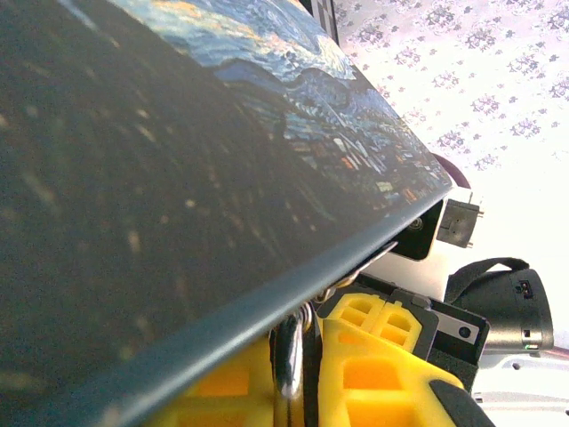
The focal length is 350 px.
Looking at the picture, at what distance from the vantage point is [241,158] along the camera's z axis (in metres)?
0.062

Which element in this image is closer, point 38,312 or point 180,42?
point 38,312

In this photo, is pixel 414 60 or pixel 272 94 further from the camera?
pixel 414 60

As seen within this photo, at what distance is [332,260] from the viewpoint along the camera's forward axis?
0.210ft

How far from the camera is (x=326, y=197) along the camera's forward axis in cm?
7.4

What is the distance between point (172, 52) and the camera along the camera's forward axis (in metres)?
0.064

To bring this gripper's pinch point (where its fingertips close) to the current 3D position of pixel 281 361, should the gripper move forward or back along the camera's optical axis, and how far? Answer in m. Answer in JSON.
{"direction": "back", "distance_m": 0.025}

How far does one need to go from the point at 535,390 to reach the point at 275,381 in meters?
0.299

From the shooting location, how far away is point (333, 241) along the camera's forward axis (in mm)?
67

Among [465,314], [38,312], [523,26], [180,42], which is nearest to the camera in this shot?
[38,312]

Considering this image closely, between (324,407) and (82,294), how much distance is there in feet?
0.133

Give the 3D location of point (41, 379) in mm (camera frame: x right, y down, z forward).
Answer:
(-22, 15, 32)

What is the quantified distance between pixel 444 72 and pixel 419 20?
108 millimetres

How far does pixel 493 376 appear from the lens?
0.260 meters

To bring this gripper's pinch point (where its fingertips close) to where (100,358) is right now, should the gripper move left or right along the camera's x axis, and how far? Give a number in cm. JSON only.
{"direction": "left", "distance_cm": 2.0}

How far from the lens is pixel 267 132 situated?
2.81 inches

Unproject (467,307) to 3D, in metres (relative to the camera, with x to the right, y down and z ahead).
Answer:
(0.116, 0.059, 0.217)

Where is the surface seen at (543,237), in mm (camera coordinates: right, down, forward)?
(480, 45, 634)

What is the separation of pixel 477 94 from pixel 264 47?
0.667 m

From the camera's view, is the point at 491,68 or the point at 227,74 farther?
the point at 491,68

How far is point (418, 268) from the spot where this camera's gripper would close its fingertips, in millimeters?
122

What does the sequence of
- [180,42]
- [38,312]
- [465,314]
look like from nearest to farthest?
[38,312], [180,42], [465,314]

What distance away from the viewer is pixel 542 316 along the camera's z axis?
0.200 m

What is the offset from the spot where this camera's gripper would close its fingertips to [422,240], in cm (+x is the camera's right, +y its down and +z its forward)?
(6.6, -2.1, 7.6)

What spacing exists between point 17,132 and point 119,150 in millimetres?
11

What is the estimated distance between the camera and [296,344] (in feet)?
0.226
